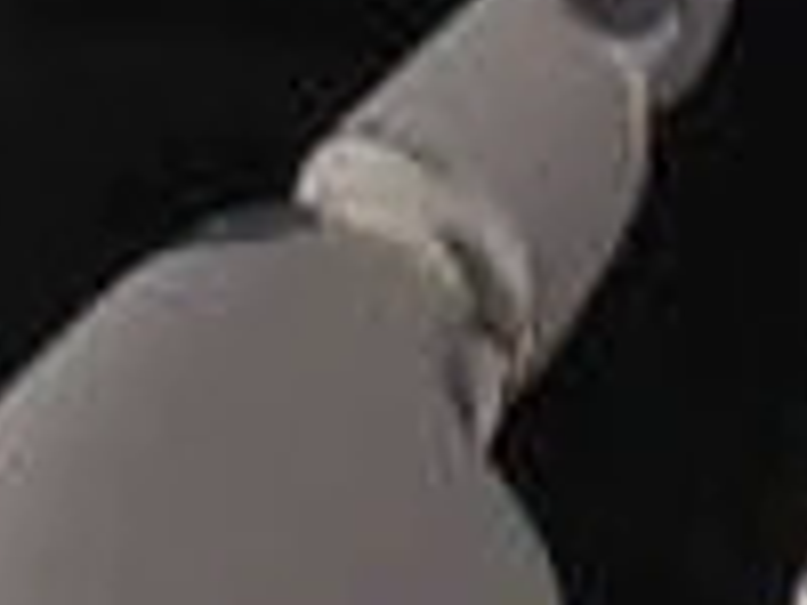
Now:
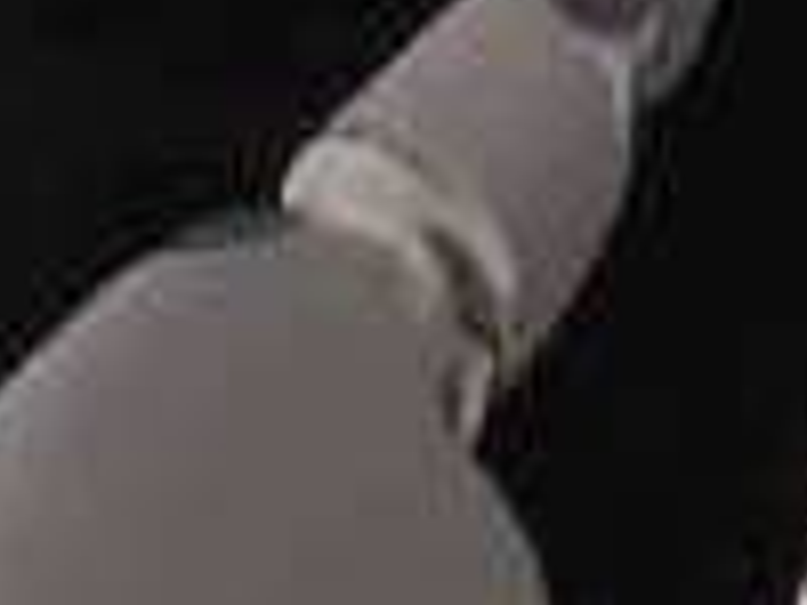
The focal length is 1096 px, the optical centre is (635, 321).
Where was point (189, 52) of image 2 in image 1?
[249, 17]
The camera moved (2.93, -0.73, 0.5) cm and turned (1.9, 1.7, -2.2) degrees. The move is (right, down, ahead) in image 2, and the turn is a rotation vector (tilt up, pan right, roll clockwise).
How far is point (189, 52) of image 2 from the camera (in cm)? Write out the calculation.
Match in image 1: (249, 17)
Lens distortion: too large to triangulate
Estimated depth ≈ 81.4 cm
